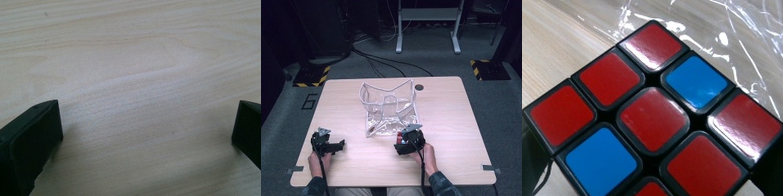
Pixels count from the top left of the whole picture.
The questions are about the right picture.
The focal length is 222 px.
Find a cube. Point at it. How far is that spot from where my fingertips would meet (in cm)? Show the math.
Where the fingertips would meet: at (639, 113), depth ≈ 11.2 cm
Cube: at (651, 121), depth ≈ 5.6 cm
Ahead = object depth - fingertip depth = 5.6 - 11.2 = -5.6 cm
Right of the fingertips ≈ -0.1 cm
Down from the fingertips ≈ -0.1 cm
Total distance = √(ahead² + right² + down²) = √((-5.6)² + (-0.1)² + (-0.1)²) = 5.6 cm
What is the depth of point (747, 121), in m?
0.056
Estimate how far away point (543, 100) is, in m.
0.061
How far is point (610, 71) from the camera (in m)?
0.063
